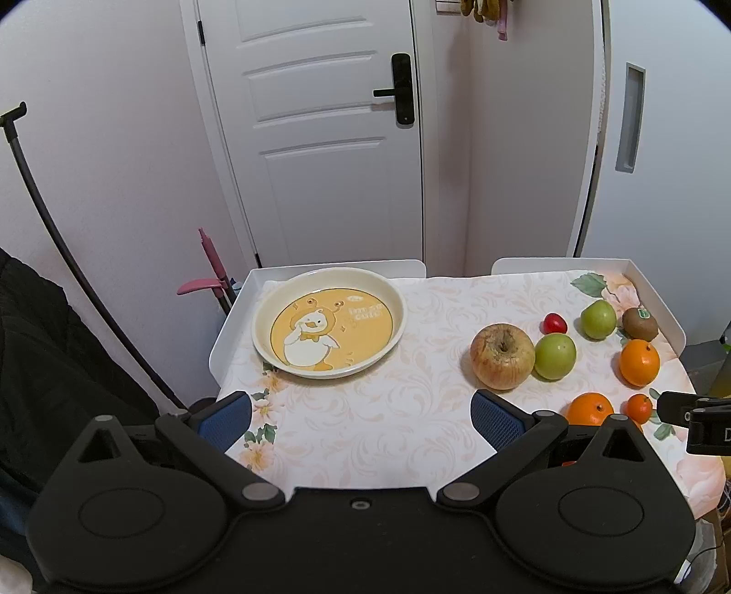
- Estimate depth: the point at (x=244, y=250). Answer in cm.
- ~147.9 cm
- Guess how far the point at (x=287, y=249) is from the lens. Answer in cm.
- ~148.7 cm
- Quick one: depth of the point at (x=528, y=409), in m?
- ~0.328 m
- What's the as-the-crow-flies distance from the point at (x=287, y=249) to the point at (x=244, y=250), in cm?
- ~20.2 cm
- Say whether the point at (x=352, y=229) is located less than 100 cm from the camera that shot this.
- No
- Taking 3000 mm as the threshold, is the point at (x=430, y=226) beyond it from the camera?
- No
